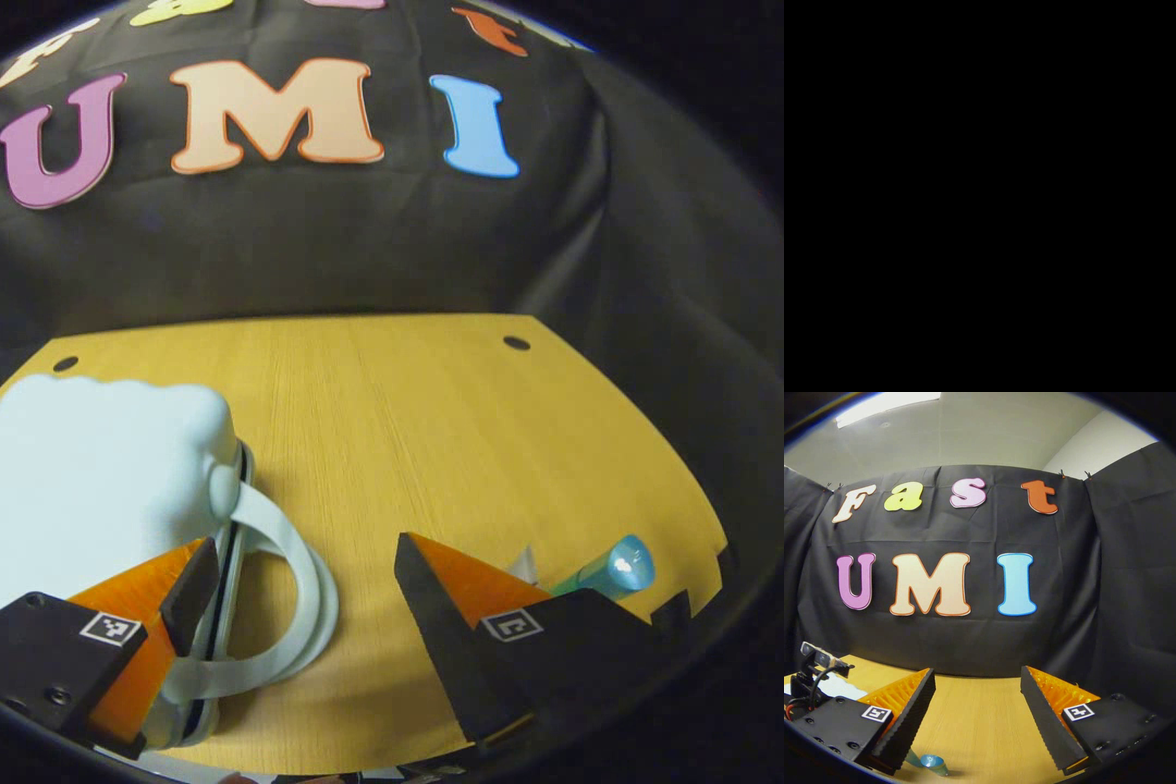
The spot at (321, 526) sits 27.6 cm from the camera.
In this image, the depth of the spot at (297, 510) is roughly 28.7 cm.
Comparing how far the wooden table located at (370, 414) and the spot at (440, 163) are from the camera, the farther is the spot at (440, 163).
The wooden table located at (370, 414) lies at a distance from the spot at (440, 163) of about 50.7 cm.
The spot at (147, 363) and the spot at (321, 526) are 41.7 cm apart.
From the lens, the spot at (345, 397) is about 43.6 cm away.
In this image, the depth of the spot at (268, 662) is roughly 13.9 cm.
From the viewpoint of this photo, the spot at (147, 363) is 45.2 cm away.
